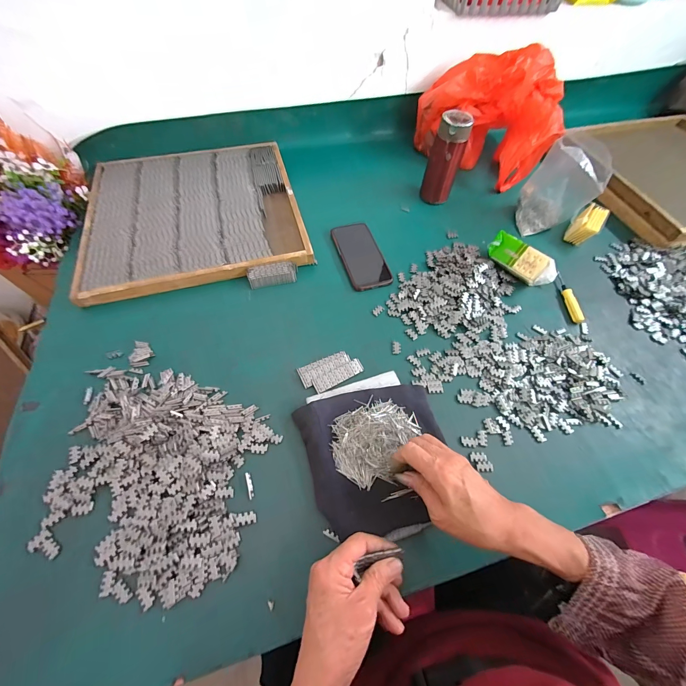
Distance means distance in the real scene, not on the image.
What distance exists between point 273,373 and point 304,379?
5.0 centimetres

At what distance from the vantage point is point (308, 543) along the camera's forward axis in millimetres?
359

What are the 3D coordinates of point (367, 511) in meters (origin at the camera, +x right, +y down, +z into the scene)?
(0.028, 0.198, 0.366)

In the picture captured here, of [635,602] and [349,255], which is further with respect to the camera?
[349,255]

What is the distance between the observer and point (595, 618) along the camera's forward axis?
26.9 centimetres

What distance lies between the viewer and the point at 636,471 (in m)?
0.410

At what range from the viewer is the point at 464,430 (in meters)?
0.434

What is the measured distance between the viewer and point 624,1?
2.420 ft

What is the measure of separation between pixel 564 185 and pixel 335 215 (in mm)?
443

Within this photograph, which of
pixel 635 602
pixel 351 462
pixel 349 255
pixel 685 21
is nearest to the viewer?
pixel 635 602

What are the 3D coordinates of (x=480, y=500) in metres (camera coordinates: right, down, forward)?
(0.132, 0.152, 0.301)

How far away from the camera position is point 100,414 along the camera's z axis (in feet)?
1.381

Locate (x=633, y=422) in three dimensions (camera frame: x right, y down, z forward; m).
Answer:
(0.413, 0.113, 0.444)

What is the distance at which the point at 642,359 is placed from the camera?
0.503 m

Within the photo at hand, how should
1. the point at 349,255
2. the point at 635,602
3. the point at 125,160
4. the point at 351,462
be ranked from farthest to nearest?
the point at 125,160 → the point at 349,255 → the point at 351,462 → the point at 635,602

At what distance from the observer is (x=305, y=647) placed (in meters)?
0.256

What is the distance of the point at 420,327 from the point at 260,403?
28.2cm

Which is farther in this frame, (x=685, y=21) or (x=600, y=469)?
(x=685, y=21)

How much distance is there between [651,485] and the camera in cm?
40.1

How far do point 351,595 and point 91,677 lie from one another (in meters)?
0.266

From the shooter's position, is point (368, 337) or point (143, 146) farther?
point (143, 146)

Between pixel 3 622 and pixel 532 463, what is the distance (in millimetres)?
612

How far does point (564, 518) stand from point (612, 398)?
0.198 meters
